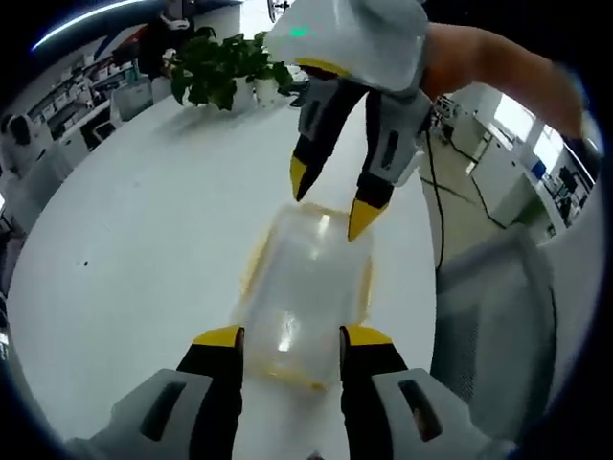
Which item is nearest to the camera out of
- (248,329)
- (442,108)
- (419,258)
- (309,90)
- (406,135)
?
(406,135)

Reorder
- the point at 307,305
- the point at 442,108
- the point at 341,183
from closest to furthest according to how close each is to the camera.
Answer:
the point at 307,305, the point at 341,183, the point at 442,108

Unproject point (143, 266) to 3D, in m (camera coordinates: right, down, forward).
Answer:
(-0.242, 0.052, 0.236)

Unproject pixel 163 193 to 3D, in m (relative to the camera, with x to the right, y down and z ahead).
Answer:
(-0.271, -0.077, 0.324)

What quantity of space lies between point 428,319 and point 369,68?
0.961 ft

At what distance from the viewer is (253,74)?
431mm

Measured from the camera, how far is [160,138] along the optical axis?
461 millimetres

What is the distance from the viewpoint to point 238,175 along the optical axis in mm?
358

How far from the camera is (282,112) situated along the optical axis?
1.794 feet

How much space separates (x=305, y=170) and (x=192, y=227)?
0.210m

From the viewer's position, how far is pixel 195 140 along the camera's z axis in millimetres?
439

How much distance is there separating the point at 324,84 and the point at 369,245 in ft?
0.747

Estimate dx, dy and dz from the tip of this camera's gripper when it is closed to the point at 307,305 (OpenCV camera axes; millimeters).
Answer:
(9, 36, 109)

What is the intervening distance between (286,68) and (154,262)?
0.610m

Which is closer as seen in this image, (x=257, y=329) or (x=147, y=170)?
(x=257, y=329)

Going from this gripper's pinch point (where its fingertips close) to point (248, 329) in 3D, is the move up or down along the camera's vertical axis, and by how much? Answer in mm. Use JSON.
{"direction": "down", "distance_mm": 61}

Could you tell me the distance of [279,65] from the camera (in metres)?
0.436

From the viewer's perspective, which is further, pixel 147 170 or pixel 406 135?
pixel 147 170

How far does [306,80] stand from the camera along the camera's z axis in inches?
26.36

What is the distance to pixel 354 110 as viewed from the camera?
615 mm

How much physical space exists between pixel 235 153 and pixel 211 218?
0.183 m

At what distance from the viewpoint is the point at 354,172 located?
1.272ft

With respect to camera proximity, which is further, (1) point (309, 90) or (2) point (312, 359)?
(2) point (312, 359)

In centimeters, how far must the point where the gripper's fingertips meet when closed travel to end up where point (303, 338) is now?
11.0

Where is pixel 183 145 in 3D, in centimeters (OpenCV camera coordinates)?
(-30.8, -22.7, 42.6)

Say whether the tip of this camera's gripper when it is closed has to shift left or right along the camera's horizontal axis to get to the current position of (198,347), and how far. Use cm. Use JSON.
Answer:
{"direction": "left", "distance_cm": 4.5}

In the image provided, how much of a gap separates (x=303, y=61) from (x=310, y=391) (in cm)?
27.3
